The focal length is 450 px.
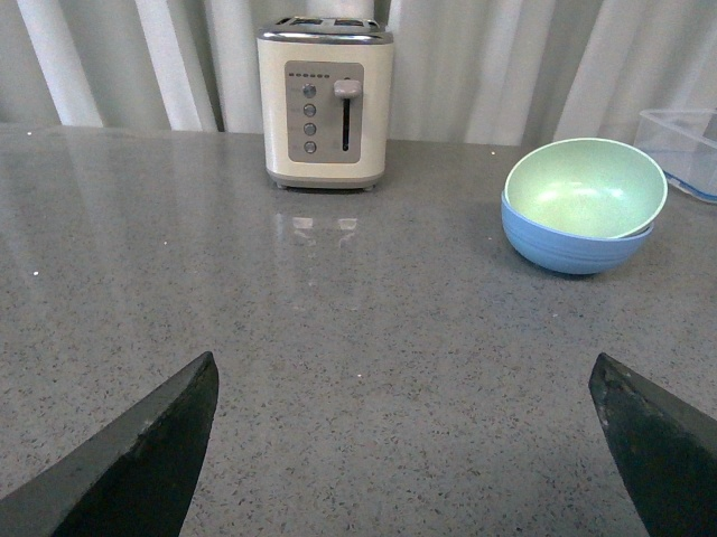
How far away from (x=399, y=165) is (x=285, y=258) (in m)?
0.32

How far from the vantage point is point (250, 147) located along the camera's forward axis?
0.72 meters

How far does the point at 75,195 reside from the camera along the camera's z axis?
0.54 meters

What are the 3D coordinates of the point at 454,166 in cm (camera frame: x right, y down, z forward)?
(14.7, -16.7, 68.2)

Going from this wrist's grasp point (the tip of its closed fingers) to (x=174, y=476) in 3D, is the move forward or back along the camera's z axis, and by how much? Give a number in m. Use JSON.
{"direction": "back", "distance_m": 0.021}

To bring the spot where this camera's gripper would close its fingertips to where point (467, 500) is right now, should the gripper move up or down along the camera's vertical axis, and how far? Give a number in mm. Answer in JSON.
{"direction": "down", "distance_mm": 96}

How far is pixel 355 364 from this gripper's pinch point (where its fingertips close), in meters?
0.22

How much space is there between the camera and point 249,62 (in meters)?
0.71

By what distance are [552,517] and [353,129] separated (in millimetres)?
423

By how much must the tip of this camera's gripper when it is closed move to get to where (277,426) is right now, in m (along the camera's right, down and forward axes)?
(-0.057, 0.069, 0.164)

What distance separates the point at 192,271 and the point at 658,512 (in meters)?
0.39

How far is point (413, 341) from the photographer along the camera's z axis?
0.34m

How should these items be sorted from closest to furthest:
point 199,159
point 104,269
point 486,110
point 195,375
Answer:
point 195,375
point 104,269
point 199,159
point 486,110

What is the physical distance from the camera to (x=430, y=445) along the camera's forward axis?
25.9 cm

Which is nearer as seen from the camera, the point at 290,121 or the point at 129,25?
the point at 290,121

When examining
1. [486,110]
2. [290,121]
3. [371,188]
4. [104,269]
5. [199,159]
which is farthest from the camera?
[486,110]

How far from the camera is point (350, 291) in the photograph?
0.39m

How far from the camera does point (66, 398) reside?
27.6 centimetres

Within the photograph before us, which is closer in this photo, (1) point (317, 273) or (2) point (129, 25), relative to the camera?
(1) point (317, 273)

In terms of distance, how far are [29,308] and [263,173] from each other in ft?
1.12

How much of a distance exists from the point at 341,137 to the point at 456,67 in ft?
1.08

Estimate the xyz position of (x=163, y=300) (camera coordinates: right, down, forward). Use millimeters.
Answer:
(-160, 21, 366)

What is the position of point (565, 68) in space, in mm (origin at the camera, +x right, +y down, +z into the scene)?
(337, -336, 720)

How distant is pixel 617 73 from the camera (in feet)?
2.28

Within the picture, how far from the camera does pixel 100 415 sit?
266 millimetres

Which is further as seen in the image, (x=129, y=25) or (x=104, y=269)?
(x=129, y=25)

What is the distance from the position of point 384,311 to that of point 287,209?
0.22 metres
